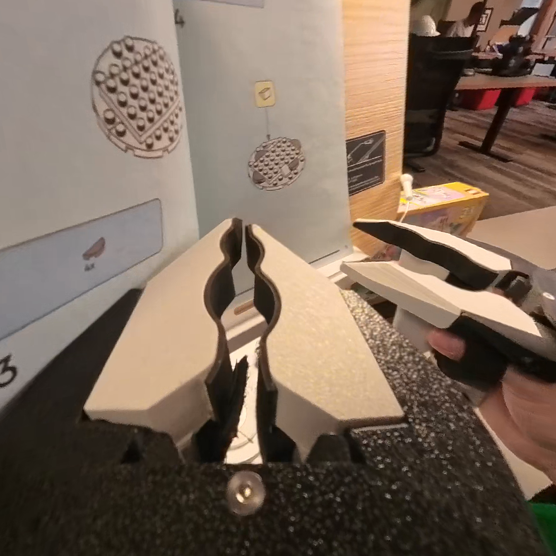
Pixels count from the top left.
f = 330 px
the point at (370, 90) vs the point at (161, 243), which is further away
Answer in JSON.
=> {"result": "point at (370, 90)"}
What's the camera's distance to the point at (83, 152) in cm? Answer in JSON.
=> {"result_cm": 7.7}
Say which is more distant from the camera: the point at (135, 215) or the point at (466, 302). Answer in JSON.
=> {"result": "point at (466, 302)"}
Is the point at (301, 58) located more distant from the camera compared to the point at (441, 168)? Answer in JSON.
=> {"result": false}
How much distance lies between the point at (301, 58) and the point at (135, 215), point to point in cm? Answer in JSON.
=> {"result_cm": 14.5}
